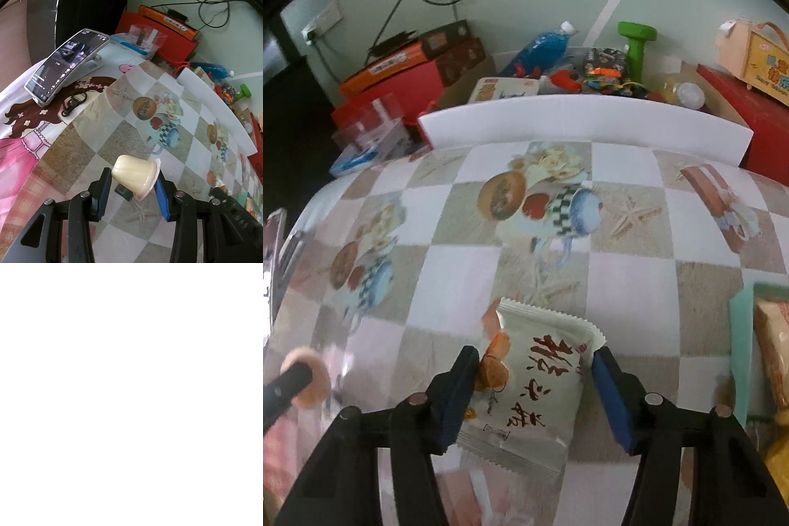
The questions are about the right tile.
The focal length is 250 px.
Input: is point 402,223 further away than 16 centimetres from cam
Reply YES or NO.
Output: YES
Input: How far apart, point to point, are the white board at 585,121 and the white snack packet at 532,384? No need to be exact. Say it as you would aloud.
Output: twenty-five centimetres
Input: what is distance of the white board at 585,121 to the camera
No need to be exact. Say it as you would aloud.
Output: twenty-three centimetres
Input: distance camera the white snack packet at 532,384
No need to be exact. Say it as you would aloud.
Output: ten centimetres
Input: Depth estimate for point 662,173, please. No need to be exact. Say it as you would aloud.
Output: eighteen centimetres
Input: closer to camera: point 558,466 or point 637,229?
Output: point 558,466
